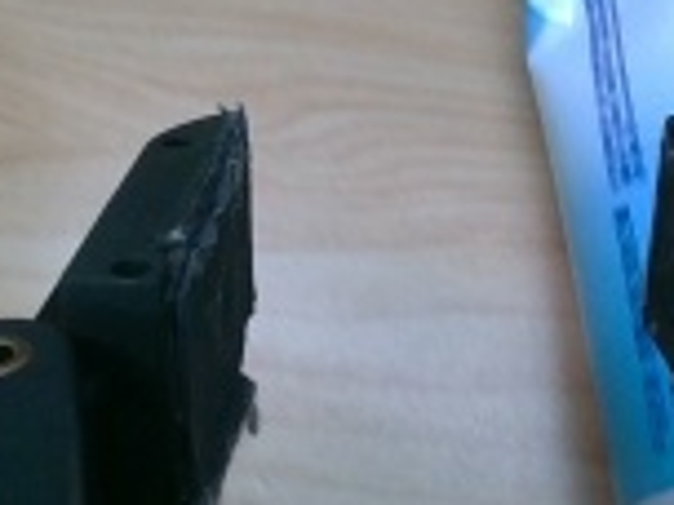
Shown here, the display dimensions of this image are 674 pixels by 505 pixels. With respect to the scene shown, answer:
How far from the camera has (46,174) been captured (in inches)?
8.64

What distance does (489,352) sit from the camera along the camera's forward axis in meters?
0.19

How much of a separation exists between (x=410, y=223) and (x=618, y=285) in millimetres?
54

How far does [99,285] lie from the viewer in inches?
2.93

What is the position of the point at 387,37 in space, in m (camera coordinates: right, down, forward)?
(0.013, -0.054, 0.236)

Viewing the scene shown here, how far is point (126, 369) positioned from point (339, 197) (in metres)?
0.14

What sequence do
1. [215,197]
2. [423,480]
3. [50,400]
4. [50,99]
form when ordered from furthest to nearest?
[50,99] > [423,480] > [215,197] > [50,400]

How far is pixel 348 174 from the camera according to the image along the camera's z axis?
0.706ft

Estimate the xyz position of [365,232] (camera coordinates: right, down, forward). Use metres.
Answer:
(0.006, -0.005, 0.207)

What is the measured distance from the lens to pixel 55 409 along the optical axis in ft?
0.22

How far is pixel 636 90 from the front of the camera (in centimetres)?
18.5

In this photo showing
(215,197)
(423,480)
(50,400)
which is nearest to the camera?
(50,400)

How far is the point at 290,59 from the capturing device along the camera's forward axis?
0.23 m

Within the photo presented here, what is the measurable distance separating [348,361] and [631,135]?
0.07 meters

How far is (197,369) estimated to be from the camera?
8.1cm

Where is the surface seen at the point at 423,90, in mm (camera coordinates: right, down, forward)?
(21, -39, 227)

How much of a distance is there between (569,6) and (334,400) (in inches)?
3.96

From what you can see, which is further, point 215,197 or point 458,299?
point 458,299

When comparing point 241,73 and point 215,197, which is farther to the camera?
point 241,73

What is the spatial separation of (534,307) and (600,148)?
3.5cm

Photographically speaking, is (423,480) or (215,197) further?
(423,480)

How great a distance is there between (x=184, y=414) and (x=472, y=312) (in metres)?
0.12

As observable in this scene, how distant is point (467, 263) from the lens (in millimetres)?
202
